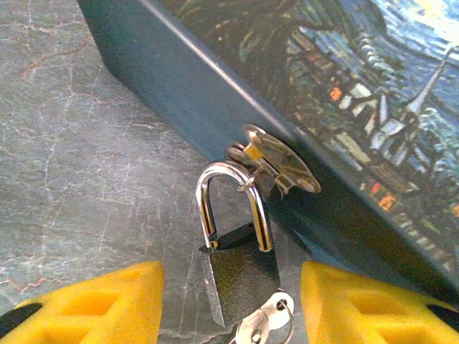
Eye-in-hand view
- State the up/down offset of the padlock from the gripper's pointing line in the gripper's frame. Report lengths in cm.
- Up 0.2 centimeters
